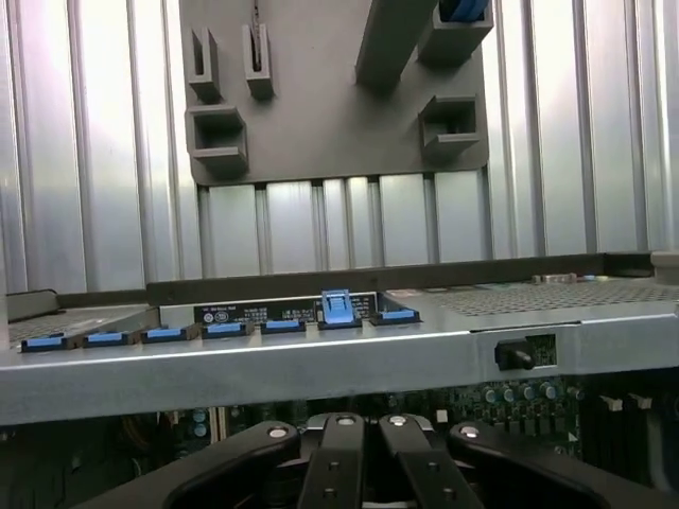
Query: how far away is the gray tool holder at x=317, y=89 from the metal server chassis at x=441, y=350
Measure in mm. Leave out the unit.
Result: 225
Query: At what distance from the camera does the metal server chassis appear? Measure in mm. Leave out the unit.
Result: 128
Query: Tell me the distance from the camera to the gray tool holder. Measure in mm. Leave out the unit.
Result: 291
